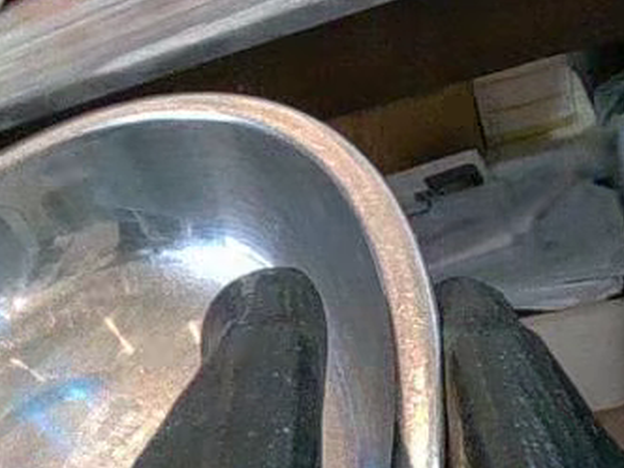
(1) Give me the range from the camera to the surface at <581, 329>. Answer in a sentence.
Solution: Measured from the camera, the surface at <581, 329> is 93.6 cm away.
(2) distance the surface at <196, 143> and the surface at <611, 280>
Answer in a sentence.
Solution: The surface at <196, 143> and the surface at <611, 280> sit about 82.0 cm from each other.
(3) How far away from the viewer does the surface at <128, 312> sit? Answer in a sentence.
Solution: The surface at <128, 312> sits 17.8 cm from the camera.
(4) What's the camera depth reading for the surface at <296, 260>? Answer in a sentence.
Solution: The photo places the surface at <296, 260> at a depth of 14.9 cm.
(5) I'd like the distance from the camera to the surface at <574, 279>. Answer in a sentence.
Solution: The surface at <574, 279> is at a depth of 89.3 cm.
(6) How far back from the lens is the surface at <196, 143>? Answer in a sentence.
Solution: The range from the camera to the surface at <196, 143> is 15.7 cm.
